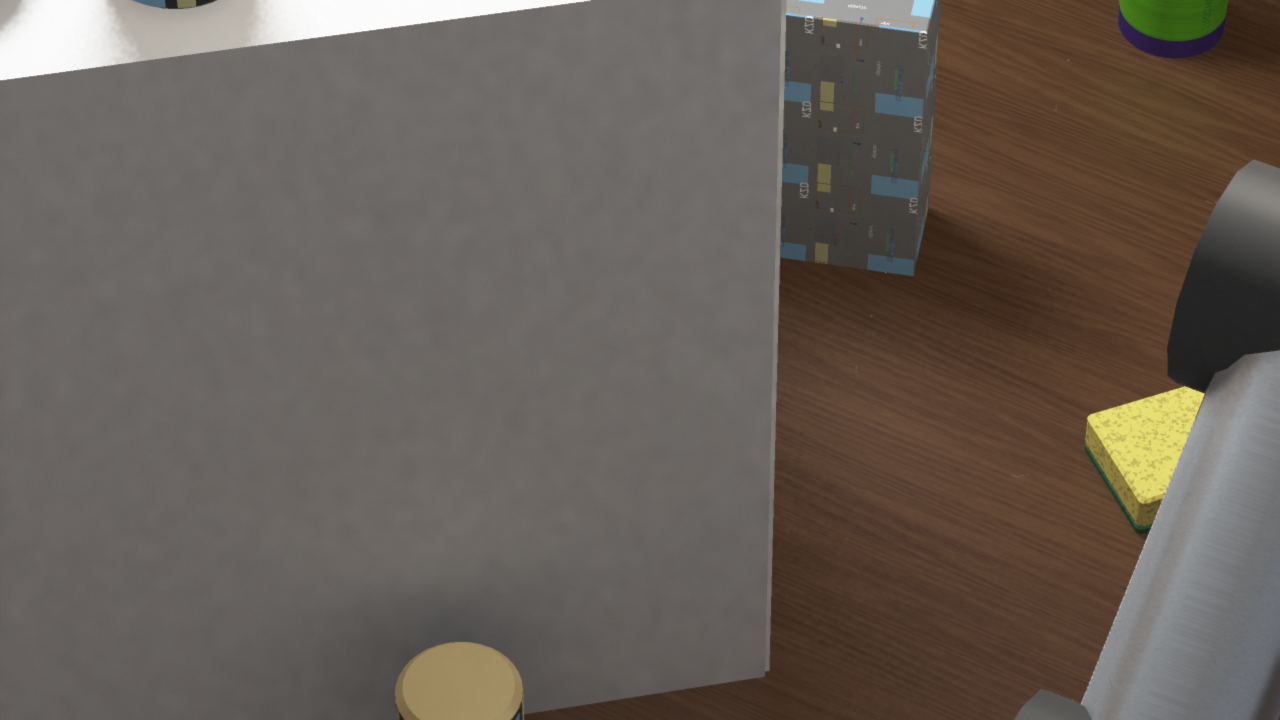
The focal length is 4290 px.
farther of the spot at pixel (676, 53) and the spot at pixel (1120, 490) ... The spot at pixel (1120, 490).
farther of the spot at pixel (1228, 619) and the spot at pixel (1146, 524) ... The spot at pixel (1146, 524).
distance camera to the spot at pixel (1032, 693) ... 7.8 feet.
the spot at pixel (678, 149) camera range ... 6.8 feet.
